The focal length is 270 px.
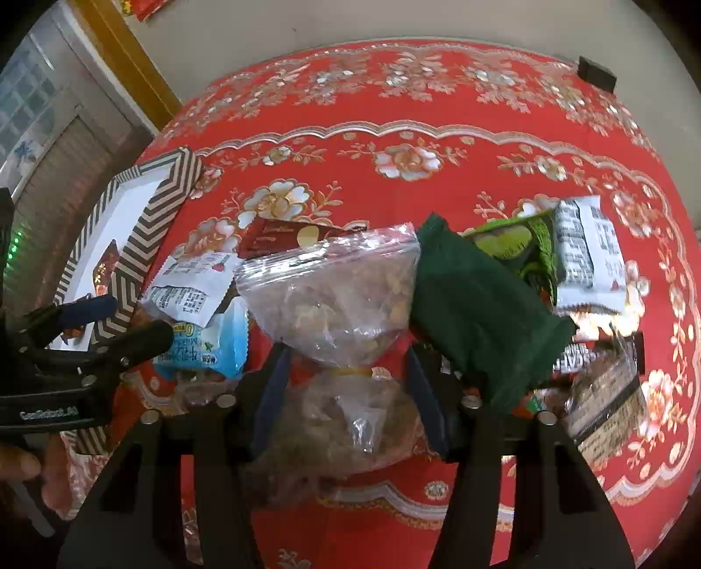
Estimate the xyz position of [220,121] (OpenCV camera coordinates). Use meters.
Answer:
(-0.179, -0.234, 0.299)

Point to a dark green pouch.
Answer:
(478, 315)

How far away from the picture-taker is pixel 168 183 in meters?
0.20

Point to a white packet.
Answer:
[587, 258]

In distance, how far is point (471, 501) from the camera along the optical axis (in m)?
0.04

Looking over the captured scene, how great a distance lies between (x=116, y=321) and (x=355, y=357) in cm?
21.4

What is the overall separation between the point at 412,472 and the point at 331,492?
4.3cm

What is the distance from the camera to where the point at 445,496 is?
9.6cm

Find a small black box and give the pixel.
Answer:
(596, 72)

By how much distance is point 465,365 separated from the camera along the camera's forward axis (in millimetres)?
104

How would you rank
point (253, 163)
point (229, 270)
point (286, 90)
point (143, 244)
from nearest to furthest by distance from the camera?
point (229, 270) < point (143, 244) < point (253, 163) < point (286, 90)

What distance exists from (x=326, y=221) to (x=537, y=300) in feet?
0.44

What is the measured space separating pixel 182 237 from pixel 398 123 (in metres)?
0.22

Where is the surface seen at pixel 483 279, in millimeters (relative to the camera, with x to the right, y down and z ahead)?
(58, -3, 105)

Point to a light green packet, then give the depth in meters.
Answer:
(513, 245), 0.105 meters

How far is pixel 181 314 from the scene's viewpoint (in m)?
0.14

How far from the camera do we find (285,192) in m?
0.20

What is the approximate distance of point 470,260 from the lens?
110 mm

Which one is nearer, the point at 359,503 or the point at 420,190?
the point at 359,503

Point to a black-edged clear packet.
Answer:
[609, 385]

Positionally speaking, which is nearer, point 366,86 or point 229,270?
point 229,270

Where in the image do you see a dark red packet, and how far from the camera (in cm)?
(281, 237), 16.5 cm

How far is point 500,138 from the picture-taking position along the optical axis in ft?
0.56
